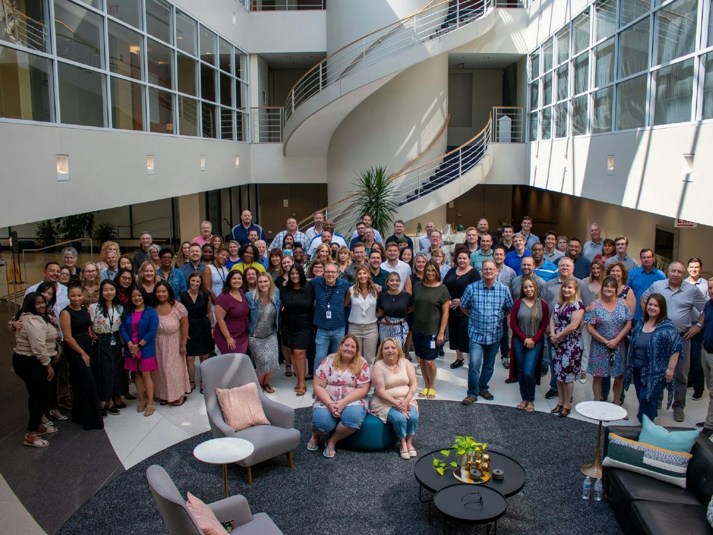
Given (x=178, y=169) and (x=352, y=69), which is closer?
(x=178, y=169)

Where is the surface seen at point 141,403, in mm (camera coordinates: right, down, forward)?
(-2465, 1555, 7614)

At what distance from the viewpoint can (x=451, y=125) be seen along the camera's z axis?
20379mm

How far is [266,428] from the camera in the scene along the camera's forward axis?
20.6 ft

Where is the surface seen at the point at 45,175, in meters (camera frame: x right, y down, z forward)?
(-3.65, -1.08, 7.82)

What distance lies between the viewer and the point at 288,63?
18.8 meters

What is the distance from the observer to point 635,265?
8974 mm

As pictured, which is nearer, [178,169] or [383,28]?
[178,169]

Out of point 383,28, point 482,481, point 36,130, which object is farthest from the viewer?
point 383,28

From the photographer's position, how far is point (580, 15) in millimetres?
11682

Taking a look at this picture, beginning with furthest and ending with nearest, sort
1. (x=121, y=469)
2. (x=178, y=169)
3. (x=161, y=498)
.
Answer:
(x=178, y=169), (x=121, y=469), (x=161, y=498)

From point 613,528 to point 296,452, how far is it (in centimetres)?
299

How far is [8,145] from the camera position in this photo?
7129mm

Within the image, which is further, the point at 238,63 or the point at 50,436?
the point at 238,63

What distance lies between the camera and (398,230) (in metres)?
10.7

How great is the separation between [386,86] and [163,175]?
6729mm

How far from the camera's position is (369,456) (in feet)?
21.2

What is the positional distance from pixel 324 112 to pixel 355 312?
831 cm

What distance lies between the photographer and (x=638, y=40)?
916cm

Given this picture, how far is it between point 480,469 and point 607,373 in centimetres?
259

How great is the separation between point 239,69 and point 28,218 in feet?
33.5

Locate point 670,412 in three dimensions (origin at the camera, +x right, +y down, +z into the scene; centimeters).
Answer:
(352, 163, 730)

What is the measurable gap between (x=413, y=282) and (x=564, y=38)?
7146mm
